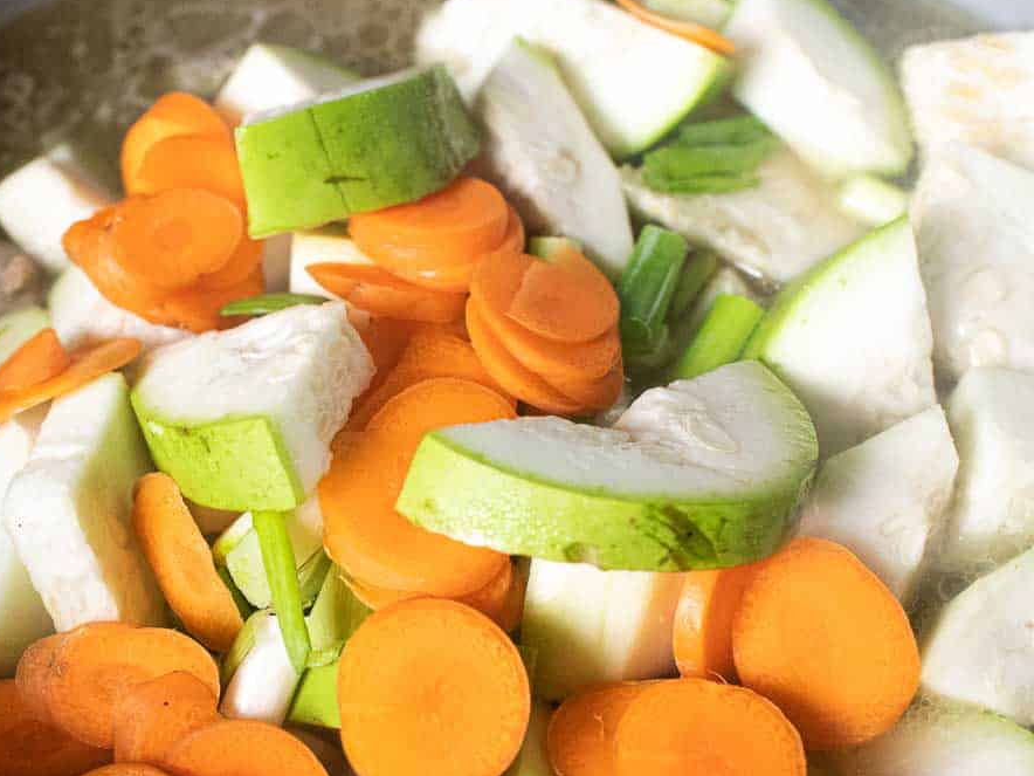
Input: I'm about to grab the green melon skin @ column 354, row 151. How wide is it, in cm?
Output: 1.8 cm
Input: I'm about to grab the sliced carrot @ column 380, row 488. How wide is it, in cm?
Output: 2.9 cm
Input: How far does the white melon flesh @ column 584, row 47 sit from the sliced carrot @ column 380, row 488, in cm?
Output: 10.6 cm
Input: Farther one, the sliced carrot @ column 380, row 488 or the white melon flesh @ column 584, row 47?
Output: The white melon flesh
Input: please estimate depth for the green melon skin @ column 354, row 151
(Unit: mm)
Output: 358 mm
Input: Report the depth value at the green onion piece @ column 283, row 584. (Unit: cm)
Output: 33.0 cm
